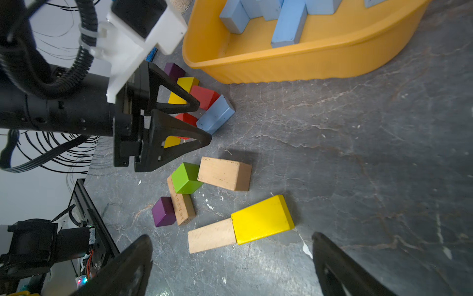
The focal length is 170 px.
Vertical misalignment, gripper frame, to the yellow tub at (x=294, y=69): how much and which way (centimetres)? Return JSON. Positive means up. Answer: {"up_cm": 8.0}
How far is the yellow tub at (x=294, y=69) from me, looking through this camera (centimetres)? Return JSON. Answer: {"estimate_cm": 15.4}
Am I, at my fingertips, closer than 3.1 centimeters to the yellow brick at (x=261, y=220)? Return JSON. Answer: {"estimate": false}
